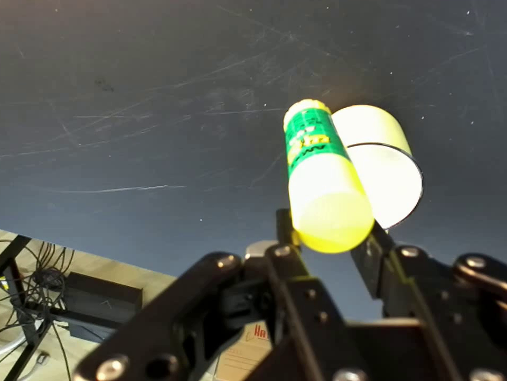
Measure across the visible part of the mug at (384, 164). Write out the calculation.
Physical size ≈ 11.1 cm
Edges: (359, 106), (407, 216)
Size in the image = √((407 − 359)² + (216 − 106)²) = 120 px
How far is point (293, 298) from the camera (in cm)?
9.6
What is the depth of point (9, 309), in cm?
208.1
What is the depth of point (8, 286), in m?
1.740
